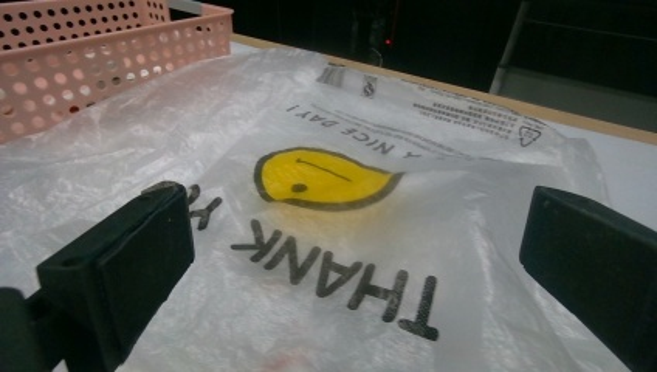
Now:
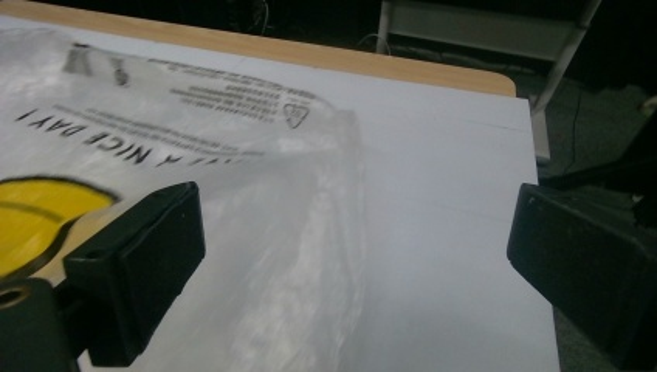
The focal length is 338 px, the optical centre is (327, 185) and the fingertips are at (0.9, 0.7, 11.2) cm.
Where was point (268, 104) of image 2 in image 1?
[505, 124]
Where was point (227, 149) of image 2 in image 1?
[460, 154]
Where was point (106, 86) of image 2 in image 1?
[352, 95]
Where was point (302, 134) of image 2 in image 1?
[531, 151]
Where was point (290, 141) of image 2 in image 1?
[519, 156]
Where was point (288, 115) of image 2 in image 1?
[522, 135]
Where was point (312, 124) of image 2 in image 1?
[541, 145]
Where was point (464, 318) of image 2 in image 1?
out of view
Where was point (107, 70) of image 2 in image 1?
[358, 84]
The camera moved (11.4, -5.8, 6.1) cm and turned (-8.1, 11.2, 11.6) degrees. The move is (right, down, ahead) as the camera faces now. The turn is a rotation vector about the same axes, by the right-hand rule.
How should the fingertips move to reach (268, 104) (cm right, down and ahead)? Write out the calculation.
Same point in image 1: (505, 124)
Lens distortion: small
Without the rotation = (505, 124) rotated by (8.1, -11.2, -11.6) degrees = (414, 52)
Disparity in x = 414 − 268 = 146 px
Pixels from centre = 414 − 327 = 87 px
Depth = (focal length × move right − pixels from centre × move ahead) / disparity = (338 × 11.4 − 87 × 6.1) / 146 = (3853.2 − 530.7) / 146 = 3322.5 / 146 = 22.8 cm
Right of the camera = (x − centre x) × depth / focal length = (268 − 327) × 22.8 / 338 = -4.0 cm
Down from the camera = (y − centre y) × depth / focal length = (104 − 185) × 22.8 / 338 = -5.5 cm
From the fingertips = (right, down, depth) − fingertips = (-4.0, -5.5, 22.8) − (0.9, 0.7, 11.2) = (-4.9, -6.2, 11.6) cm
Would the fingertips close on that exact spot? no
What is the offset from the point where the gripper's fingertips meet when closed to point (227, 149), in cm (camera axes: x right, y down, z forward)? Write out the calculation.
Same point in image 1: (460, 154)
Lens distortion: small
Without the rotation = (460, 154) rotated by (8.1, -11.2, -11.6) degrees = (378, 89)
Disparity in x = 378 − 227 = 151 px
Pixels from centre = 378 − 327 = 51 px
Depth = (focal length × move right − pixels from centre × move ahead) / disparity = (338 × 11.4 − 51 × 6.1) / 151 = (3853.2 − 311.1) / 151 = 3542.1 / 151 = 23.5 cm
Right of the camera = (x − centre x) × depth / focal length = (227 − 327) × 23.5 / 338 = -7.0 cm
Down from the camera = (y − centre y) × depth / focal length = (149 − 185) × 23.5 / 338 = -2.5 cm
From the fingertips = (right, down, depth) − fingertips = (-7.0, -2.5, 23.5) − (0.9, 0.7, 11.2) = (-7.9, -3.2, 12.3) cm
Would the fingertips close on that exact spot? no
